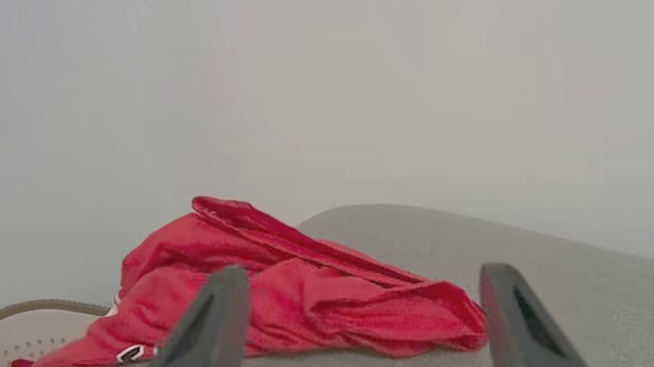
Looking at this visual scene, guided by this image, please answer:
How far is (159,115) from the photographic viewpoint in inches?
33.37

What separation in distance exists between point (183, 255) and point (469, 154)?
37.9 cm

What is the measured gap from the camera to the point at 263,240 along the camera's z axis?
395mm

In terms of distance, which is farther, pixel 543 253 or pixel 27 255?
pixel 27 255

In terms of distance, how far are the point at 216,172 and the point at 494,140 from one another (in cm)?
40.5

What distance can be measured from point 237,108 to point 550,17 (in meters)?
0.41

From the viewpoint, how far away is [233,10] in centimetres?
73.2

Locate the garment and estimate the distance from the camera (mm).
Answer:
[305,298], 335 mm

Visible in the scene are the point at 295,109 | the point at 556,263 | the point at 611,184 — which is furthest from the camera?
the point at 295,109

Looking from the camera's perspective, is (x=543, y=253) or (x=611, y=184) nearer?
(x=543, y=253)

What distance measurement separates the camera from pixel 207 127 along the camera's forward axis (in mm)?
826

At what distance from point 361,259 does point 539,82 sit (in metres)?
0.35

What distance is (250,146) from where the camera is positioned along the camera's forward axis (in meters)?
0.81

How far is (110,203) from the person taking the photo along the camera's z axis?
0.84 meters

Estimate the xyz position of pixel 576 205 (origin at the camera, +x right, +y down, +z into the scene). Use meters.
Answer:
(0.279, 0.025, 0.633)

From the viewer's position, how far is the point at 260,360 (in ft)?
1.14

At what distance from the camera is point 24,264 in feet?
2.40

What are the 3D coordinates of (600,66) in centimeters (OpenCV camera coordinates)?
(27.7, -11.9, 57.1)
